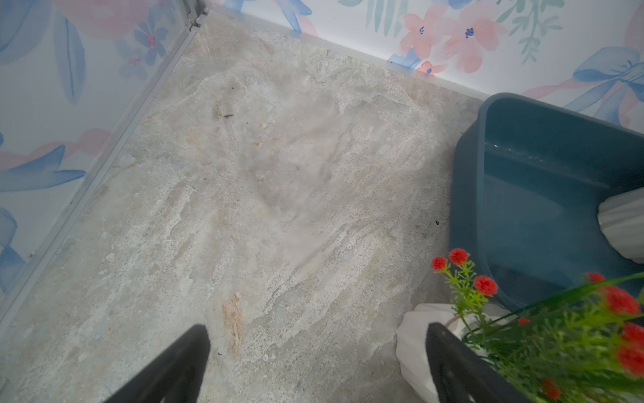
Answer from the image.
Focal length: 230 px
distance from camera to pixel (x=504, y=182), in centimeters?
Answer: Its depth is about 32.6 centimetres.
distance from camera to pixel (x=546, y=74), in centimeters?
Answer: Its depth is about 35.5 centimetres.
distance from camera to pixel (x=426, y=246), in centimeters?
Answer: Its depth is about 28.5 centimetres.
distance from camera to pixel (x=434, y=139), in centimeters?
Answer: Its depth is about 33.8 centimetres.
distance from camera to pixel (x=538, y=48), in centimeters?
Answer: Its depth is about 33.1 centimetres.
